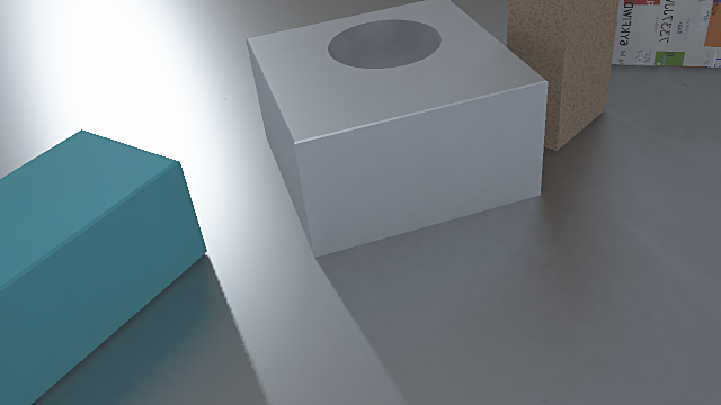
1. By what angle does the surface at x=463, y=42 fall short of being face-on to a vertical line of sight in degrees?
0°
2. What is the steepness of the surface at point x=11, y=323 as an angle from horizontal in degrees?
90°
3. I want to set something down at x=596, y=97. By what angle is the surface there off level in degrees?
90°
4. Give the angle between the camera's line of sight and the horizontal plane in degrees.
37°
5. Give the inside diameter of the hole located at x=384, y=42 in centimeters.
4.2 cm
